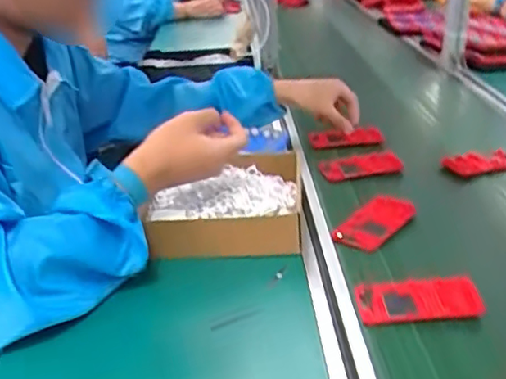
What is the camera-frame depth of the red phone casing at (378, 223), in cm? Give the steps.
Edges: (347, 246), (402, 198)
Actual span parallel to the image plane ≈ 9.4 cm
Apparent span = √((402 - 347)² + (246 - 198)²) = 73 px
Focal length ≈ 600 px
Distance from the camera = focal length × actual span / apparent span = 600 × 9.4 / 73 = 77.3 cm
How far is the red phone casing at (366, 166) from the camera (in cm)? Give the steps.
Edges: (320, 173), (401, 161)
Actual span parallel to the image plane ≈ 13.0 cm
Apparent span = √((401 - 320)² + (173 - 161)²) = 82 px
Distance from the camera = focal length × actual span / apparent span = 600 × 13.0 / 82 = 95.1 cm
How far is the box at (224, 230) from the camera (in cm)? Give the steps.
Edges: (142, 214), (300, 204)
Actual span parallel to the image plane ≈ 20.5 cm
Apparent span = √((300 - 142)² + (214 - 204)²) = 158 px
Distance from the camera = focal length × actual span / apparent span = 600 × 20.5 / 158 = 77.8 cm
